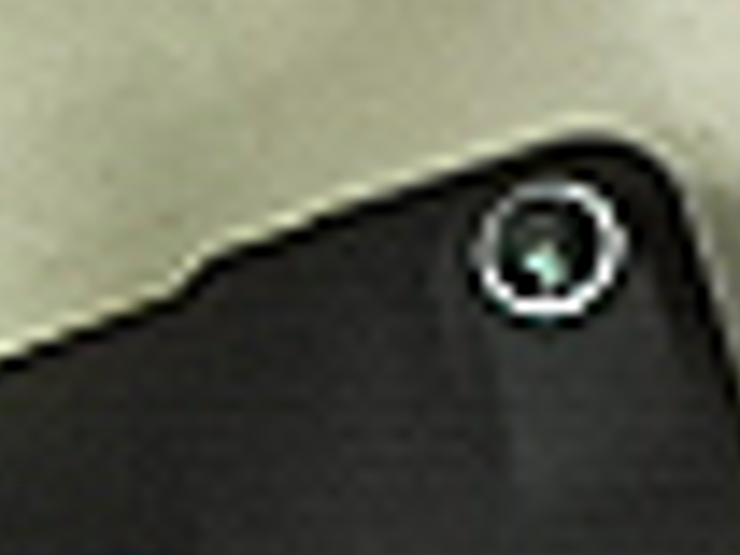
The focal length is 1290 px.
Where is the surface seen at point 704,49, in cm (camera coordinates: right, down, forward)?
(19.5, -13.3, 81.9)

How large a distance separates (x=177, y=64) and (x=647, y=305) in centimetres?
54.1

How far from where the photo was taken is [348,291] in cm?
55.4

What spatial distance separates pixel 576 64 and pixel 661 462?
1.366 ft

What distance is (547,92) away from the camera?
848mm

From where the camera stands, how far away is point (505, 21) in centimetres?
87.1

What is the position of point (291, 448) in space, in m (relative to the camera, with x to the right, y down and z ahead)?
(-0.033, 0.072, 0.538)

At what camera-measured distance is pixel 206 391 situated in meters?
0.56

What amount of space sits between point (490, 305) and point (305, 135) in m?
0.41

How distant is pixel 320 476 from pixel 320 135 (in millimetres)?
412

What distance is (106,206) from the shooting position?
37.32 inches

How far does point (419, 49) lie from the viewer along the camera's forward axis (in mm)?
888

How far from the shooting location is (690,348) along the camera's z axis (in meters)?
0.49

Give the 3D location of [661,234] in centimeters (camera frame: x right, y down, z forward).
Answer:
(10.8, -1.5, 50.8)

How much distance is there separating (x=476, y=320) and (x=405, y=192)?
0.07 metres

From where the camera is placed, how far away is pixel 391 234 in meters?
0.56

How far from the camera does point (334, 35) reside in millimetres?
913

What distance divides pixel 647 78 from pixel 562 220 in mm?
342
